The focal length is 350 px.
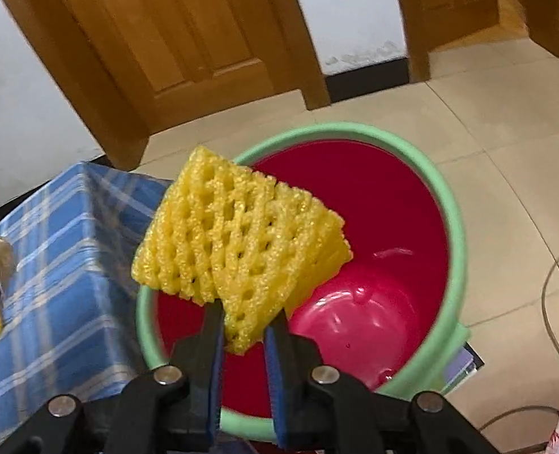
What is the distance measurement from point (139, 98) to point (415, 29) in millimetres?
1237

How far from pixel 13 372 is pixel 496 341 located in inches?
31.23

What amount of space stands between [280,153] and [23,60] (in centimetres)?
135.4

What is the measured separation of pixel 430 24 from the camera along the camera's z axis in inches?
52.01

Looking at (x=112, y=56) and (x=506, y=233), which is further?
(x=112, y=56)

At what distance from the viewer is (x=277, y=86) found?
4.795 feet

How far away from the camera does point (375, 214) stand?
33.6cm

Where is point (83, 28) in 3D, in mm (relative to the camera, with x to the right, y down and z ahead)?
(-829, -875, 1154)

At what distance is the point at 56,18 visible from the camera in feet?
3.273

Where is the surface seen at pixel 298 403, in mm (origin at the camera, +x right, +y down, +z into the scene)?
(5, 39, 70)

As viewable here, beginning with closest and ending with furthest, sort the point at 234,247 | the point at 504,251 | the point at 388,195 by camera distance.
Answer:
the point at 234,247
the point at 388,195
the point at 504,251

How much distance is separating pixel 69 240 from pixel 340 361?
342 mm

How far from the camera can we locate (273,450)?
36.1 cm

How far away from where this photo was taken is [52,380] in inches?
7.71

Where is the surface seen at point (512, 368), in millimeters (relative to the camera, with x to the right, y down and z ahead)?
(484, 286, 551)

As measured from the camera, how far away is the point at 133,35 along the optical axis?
122.7 centimetres

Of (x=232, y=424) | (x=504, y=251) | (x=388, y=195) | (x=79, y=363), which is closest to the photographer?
(x=232, y=424)

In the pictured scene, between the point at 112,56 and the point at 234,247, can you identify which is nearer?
the point at 234,247

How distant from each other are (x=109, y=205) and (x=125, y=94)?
1.264m

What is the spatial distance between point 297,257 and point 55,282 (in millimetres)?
267

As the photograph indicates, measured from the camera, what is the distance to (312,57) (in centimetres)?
116.0

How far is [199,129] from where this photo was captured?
4.921 ft
